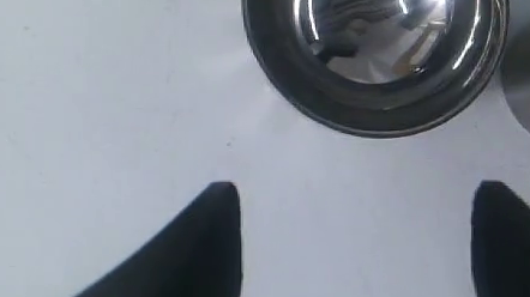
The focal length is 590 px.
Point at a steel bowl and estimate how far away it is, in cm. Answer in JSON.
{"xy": [377, 2], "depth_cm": 27.7}
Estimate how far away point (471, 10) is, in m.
0.270
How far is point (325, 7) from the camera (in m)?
0.273
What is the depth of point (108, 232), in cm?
27.4
